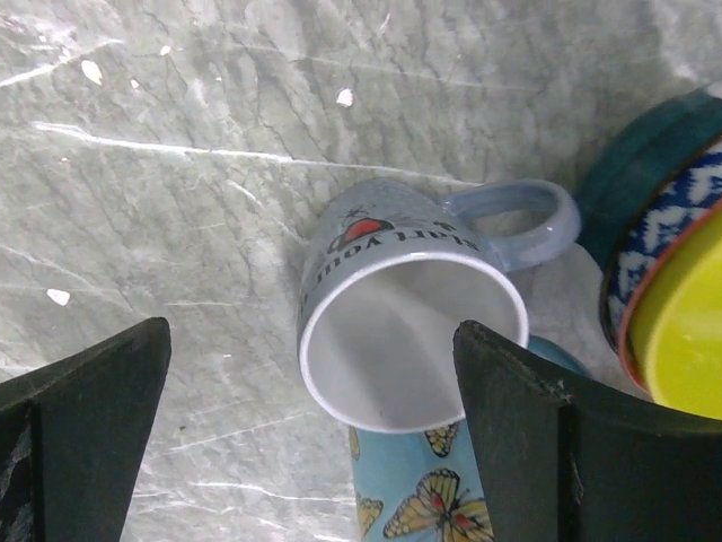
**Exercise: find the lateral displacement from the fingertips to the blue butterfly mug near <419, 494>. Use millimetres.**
right by 40

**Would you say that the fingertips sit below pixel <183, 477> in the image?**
no

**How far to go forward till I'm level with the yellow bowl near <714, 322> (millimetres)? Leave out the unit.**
27

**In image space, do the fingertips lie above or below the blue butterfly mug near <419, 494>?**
above

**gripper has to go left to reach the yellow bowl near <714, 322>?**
no

